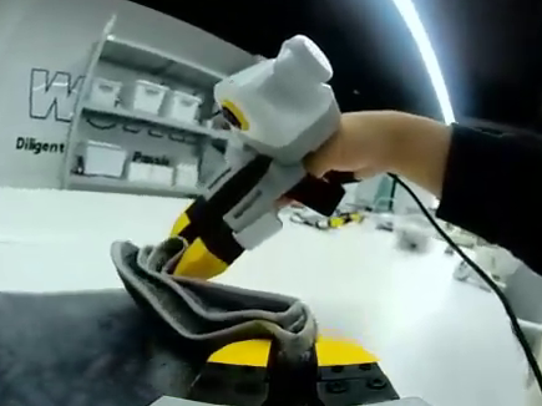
- Could you work out the distance between the spot at pixel (261, 211) and the spot at pixel (414, 60), in meters?
- 3.67 meters
- hey which is further back, the spot at pixel (182, 107) or the spot at pixel (414, 60)
- the spot at pixel (414, 60)
- Could you check if the spot at pixel (461, 95) is closer to the camera than 1 meter?
- no
